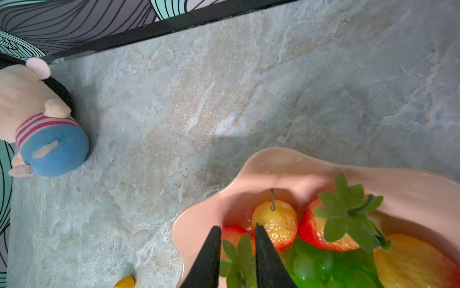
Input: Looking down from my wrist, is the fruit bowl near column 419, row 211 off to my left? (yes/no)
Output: No.
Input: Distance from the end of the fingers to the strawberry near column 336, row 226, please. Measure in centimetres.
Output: 6.5cm.
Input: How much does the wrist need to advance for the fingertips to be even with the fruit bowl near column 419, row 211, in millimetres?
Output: 7mm.
